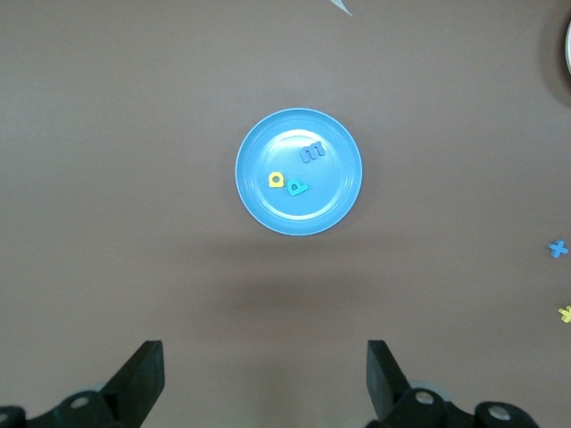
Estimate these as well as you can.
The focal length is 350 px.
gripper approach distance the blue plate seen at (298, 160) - 15.7 inches
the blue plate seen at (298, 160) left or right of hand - Right
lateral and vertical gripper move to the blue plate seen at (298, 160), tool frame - Right 1.0 inches / up 4.7 inches
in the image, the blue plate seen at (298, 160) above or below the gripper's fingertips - Above
